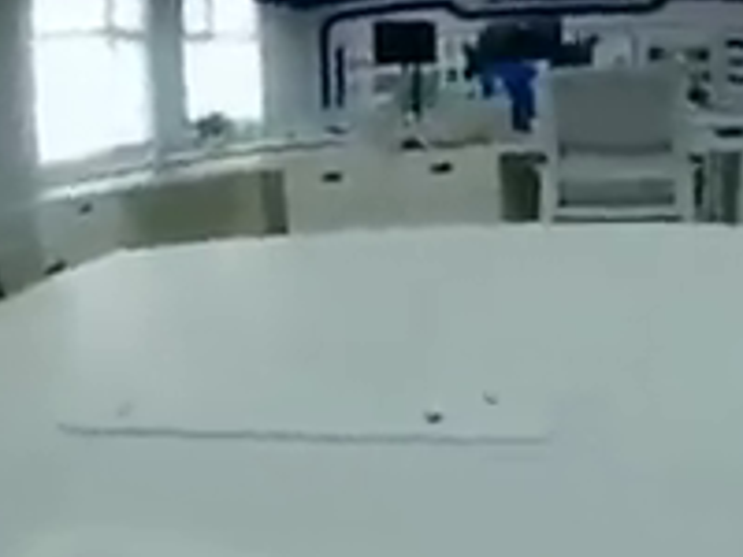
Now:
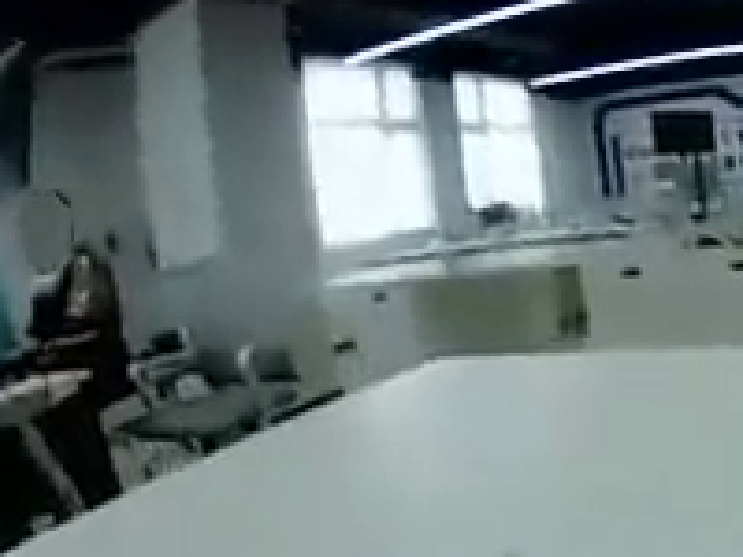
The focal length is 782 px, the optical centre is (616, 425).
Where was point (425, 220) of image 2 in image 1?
[143, 134]
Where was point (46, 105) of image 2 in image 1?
out of view
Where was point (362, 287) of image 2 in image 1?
[71, 199]
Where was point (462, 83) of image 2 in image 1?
out of view
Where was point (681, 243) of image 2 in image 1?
[387, 148]
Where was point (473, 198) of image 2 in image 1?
[191, 110]
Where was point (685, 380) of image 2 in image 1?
[343, 255]
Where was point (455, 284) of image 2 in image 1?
[162, 192]
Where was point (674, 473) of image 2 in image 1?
[301, 329]
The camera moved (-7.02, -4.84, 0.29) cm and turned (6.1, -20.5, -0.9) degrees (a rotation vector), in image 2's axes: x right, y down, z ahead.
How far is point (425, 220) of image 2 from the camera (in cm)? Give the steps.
Same point in image 1: (143, 134)
Lens distortion: too large to triangulate
Depth: about 572.7 cm
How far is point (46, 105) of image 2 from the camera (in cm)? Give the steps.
Same point in image 1: out of view, so can't triangulate
Depth: about 360.5 cm
